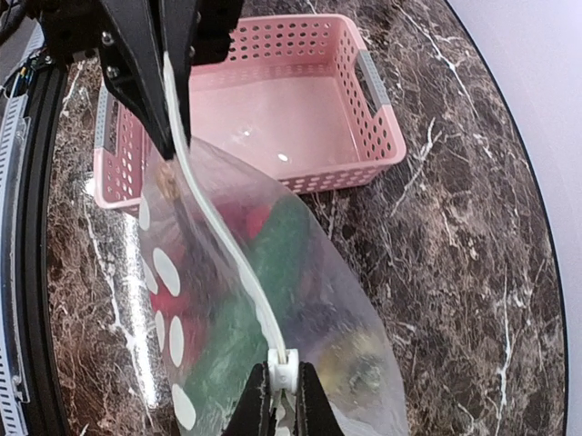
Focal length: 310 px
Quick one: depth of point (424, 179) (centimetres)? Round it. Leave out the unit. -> 36
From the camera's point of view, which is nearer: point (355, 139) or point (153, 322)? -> point (153, 322)
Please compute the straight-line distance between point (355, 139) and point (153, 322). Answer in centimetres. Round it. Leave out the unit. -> 31
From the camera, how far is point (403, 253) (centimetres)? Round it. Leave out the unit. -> 34
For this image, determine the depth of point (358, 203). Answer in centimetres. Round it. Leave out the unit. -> 35
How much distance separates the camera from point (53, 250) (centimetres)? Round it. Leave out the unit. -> 31
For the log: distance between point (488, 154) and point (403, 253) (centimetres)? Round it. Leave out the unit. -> 22
